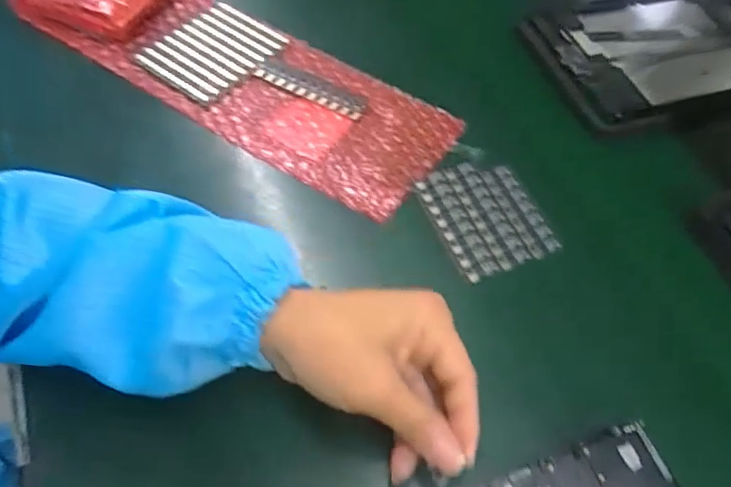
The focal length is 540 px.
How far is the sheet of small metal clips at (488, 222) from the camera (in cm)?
38.3
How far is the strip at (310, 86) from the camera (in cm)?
43.9
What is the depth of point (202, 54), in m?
0.452
